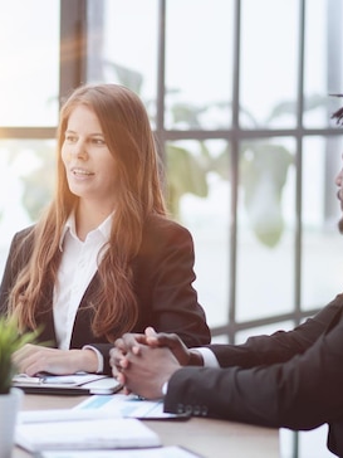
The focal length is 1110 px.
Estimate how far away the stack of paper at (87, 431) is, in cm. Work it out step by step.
Opposite edges: (14, 439), (156, 433)
Physical size ≈ 24.3 cm
Size in the image = sqrt((156 - 14)^2 + (439 - 433)^2) = 142 px
Depth = focal length * physical size / size in the image = 1110 * 24.3 / 142 = 190.0 cm
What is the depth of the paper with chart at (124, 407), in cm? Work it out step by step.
Opposite edges: (81, 401), (188, 418)
Physical size ≈ 21.5 cm
Size in the image = sqrt((188 - 81)^2 + (418 - 401)^2) = 108 px
Depth = focal length * physical size / size in the image = 1110 * 21.5 / 108 = 221.0 cm
